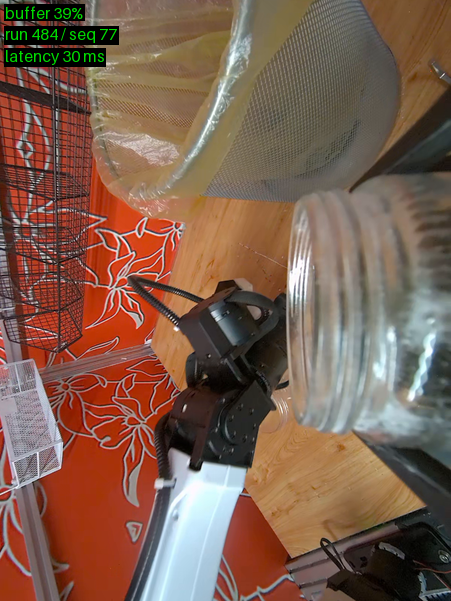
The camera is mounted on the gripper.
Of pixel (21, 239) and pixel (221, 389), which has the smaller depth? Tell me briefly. Looks like pixel (221, 389).
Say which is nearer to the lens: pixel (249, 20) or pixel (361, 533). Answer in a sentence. That's pixel (249, 20).
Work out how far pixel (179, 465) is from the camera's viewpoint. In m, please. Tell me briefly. 0.226 meters.
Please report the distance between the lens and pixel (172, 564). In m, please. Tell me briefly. Close to 0.194 meters.
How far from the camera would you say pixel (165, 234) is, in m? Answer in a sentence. The camera is 0.717 meters from pixel (165, 234).
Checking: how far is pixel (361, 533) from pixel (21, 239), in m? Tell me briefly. Around 0.836 meters, point to point.
